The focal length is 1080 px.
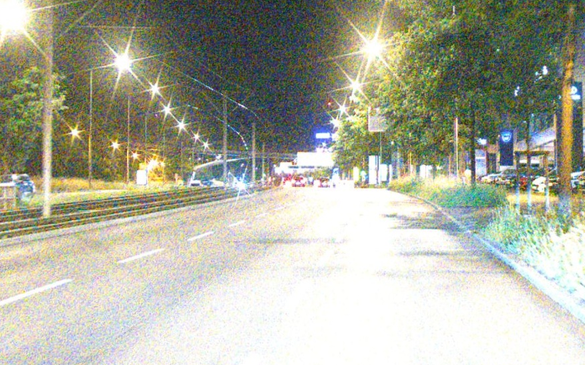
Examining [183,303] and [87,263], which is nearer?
[183,303]

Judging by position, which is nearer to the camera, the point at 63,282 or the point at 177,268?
the point at 63,282

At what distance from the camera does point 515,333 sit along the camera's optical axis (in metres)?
10.0

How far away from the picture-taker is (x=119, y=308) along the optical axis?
11875 millimetres

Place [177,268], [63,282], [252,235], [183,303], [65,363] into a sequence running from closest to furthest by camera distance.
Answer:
[65,363], [183,303], [63,282], [177,268], [252,235]

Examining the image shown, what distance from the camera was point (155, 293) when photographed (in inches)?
530

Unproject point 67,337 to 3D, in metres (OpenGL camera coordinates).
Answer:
(-2.01, -1.33, -9.98)

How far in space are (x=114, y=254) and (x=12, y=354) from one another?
32.6 ft

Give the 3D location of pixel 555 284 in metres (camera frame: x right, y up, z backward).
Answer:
(3.36, -1.25, -13.53)

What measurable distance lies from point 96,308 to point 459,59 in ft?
110

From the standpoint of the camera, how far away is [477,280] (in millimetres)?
14870

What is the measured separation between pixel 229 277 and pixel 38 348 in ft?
19.8

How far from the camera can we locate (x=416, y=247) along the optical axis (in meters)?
21.5

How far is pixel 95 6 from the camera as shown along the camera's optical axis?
3624cm

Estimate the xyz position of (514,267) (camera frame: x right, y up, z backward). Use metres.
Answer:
(3.58, -1.30, -17.16)

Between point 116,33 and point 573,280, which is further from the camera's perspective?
point 116,33

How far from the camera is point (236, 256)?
1875 cm

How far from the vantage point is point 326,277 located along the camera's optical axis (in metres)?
15.2

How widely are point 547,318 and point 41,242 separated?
1353 centimetres

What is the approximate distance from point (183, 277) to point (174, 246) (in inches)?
240

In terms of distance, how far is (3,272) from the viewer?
15729 mm

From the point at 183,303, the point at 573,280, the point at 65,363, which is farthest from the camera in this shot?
the point at 573,280

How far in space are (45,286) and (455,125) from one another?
142 feet
